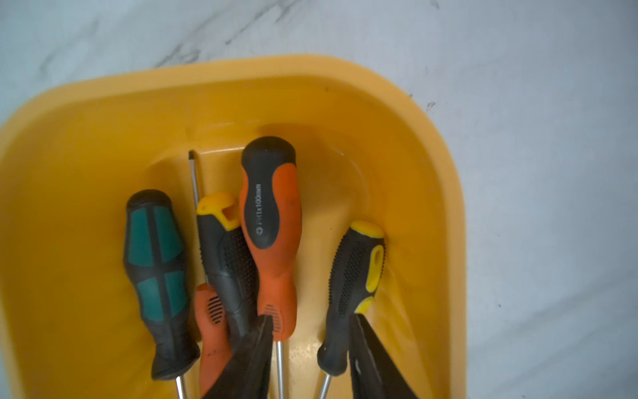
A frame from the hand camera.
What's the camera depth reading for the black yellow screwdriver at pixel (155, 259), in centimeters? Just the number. 11.5
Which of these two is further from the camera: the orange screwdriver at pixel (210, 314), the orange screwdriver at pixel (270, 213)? orange screwdriver at pixel (210, 314)
